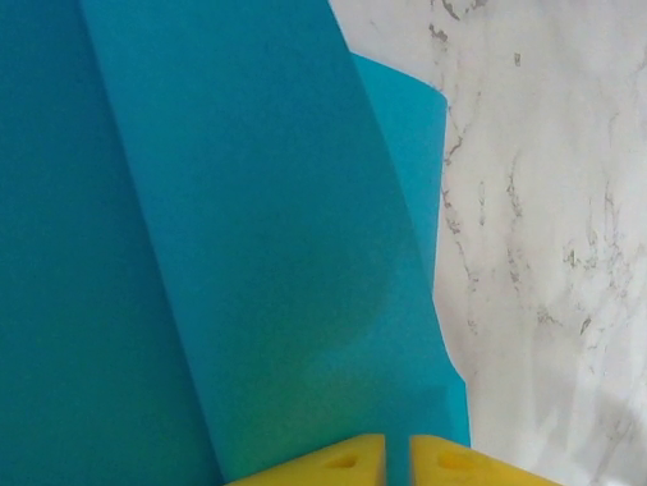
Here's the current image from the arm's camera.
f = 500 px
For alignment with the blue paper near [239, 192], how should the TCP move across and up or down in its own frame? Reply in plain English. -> Slide 0.8 inches to the left and 2.1 inches up.
